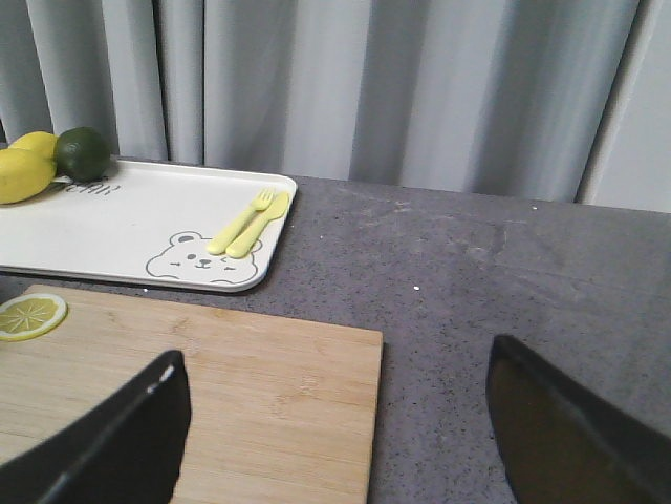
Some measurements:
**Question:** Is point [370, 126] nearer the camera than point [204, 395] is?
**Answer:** Nope

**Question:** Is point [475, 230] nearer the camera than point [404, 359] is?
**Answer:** Nope

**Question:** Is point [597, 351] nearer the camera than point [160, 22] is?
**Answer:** Yep

